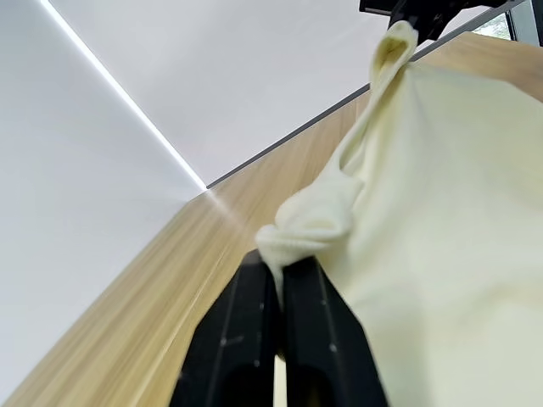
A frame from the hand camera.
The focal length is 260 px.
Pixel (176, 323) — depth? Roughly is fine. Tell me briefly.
Close to 35 cm.

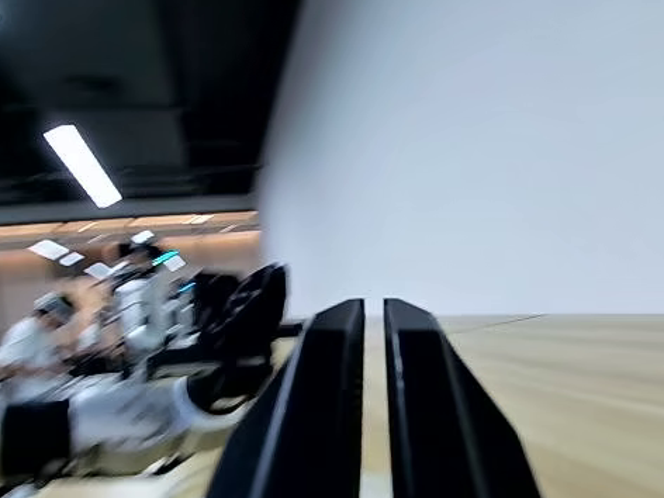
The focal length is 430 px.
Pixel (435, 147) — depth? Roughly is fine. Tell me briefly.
Close to 107 cm.

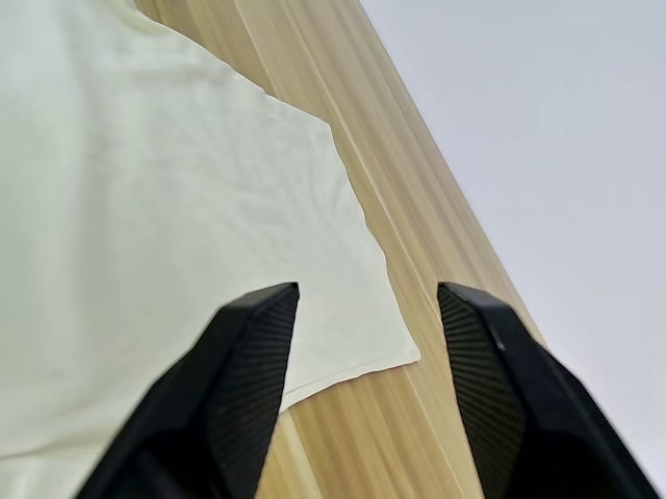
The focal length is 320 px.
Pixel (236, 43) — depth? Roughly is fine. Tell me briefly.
Close to 37 cm.

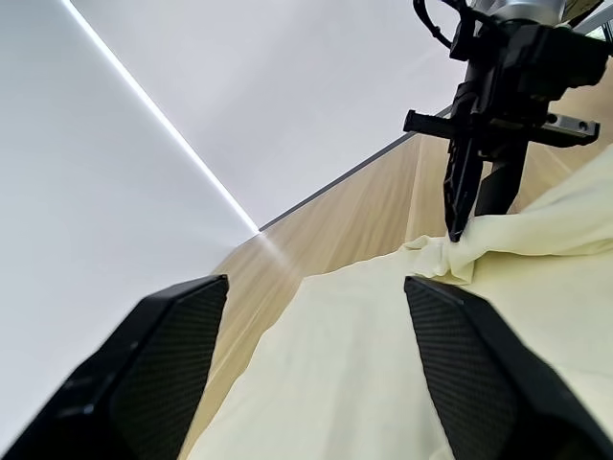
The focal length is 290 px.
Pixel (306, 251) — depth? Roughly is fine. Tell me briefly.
Close to 51 cm.

